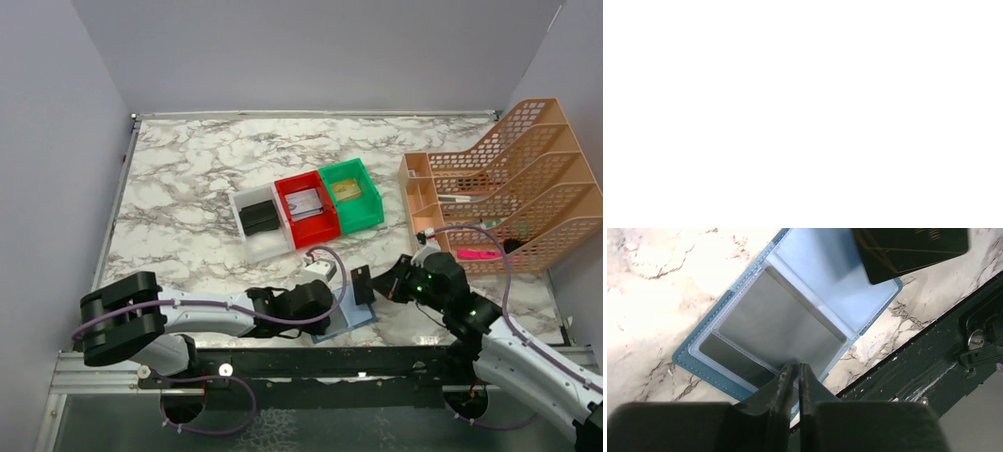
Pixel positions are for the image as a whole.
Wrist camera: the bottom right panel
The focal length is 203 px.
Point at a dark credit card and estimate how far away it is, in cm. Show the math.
Location: (911, 247)
Edge pixels: (860, 256), (958, 256)
Apparent size = 958 − 860 = 98 px
Physical size ≈ 5.2 cm
Depth = focal length × physical size ÷ apparent size = 203 × 5.2 ÷ 98 = 10.8 cm
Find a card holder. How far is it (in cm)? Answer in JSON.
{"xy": [826, 280], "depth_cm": 15.6}
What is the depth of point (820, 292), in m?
0.157
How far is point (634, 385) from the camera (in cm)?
12.4
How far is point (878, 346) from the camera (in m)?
0.194
